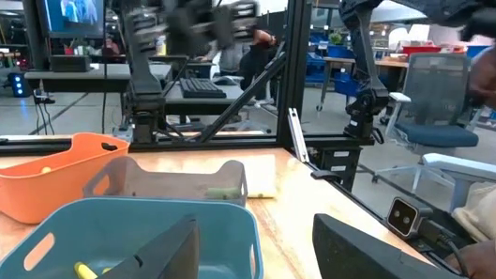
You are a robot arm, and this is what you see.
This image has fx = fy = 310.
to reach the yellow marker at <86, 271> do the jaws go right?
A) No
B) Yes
A
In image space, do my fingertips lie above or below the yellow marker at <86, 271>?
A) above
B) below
A
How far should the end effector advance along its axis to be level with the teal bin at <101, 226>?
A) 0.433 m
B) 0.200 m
B
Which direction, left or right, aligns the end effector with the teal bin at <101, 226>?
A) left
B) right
A
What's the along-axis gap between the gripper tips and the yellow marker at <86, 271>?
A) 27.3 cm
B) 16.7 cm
B
